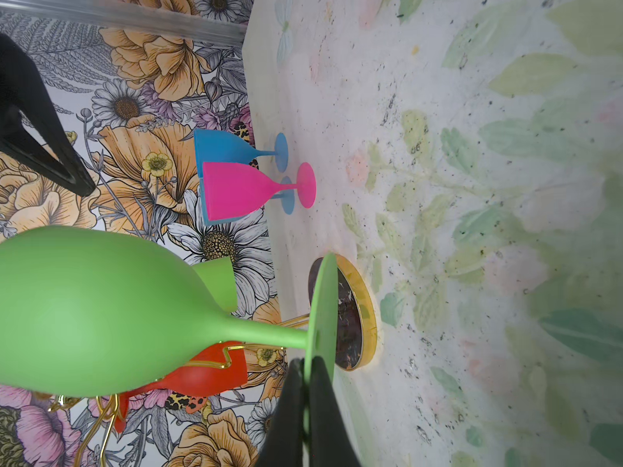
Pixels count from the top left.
### Please report the distance between the lens and point (x=379, y=32). (in cm)
26.4

### Check: point (x=499, y=197) nearer than 40 centimetres to camera?
yes

### Length of the straight line joining point (x=499, y=197) and point (x=115, y=223) (cm)?
72.0

### Compared with point (x=201, y=50), is point (x=115, y=223) closer to the camera?
yes

### How far back from the lens is point (x=472, y=169) (cm)?
20.2

### In terms of depth, which comes first from the camera: point (x=326, y=16) or point (x=291, y=332)?
point (x=291, y=332)

